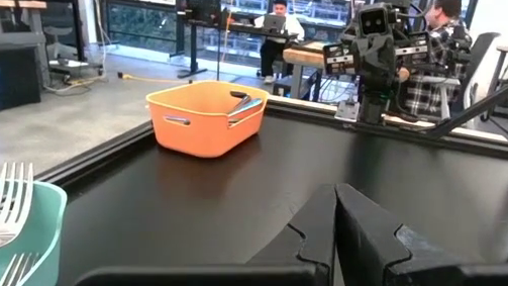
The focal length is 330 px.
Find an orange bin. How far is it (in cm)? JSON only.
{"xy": [197, 131], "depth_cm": 48.5}
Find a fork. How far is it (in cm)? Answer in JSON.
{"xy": [9, 212], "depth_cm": 24.2}
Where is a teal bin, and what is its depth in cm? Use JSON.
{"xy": [38, 240], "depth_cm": 26.4}
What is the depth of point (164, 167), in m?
0.471
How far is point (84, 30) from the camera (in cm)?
383.1
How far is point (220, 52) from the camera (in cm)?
412.4
